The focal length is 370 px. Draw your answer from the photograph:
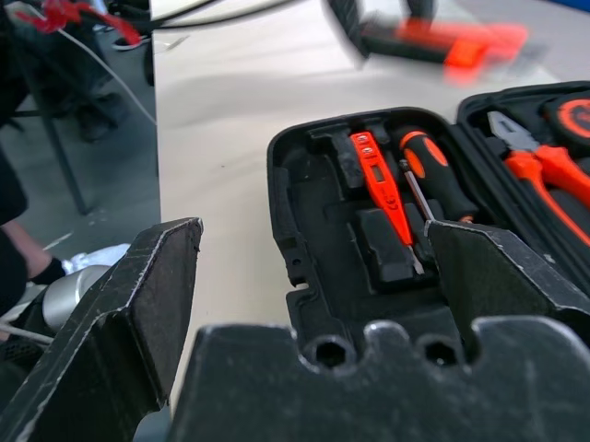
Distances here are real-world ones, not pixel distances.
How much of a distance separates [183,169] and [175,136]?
0.155 ft

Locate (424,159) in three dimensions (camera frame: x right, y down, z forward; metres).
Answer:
(0.091, -0.040, 0.251)

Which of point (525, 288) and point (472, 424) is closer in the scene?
point (472, 424)

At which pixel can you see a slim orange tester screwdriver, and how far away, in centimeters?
(380, 185), 24.0 centimeters

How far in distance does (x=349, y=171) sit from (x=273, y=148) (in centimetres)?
5.5

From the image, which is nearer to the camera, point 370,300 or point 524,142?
point 370,300

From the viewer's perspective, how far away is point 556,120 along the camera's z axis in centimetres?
26.3

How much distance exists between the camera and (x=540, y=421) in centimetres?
4.0

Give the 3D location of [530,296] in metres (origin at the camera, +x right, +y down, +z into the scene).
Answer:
(0.041, 0.014, 0.062)

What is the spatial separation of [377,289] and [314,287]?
3.8 cm

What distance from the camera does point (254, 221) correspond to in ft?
0.850

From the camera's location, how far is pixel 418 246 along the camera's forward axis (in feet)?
0.698

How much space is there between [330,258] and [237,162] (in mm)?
126

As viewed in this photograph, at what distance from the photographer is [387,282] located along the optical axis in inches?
7.89

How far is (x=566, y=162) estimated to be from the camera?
9.27 inches

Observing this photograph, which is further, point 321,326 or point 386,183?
point 386,183

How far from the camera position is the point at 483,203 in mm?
227

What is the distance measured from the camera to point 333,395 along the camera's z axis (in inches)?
1.71

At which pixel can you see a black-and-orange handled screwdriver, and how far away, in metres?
(436, 178), 0.240 metres
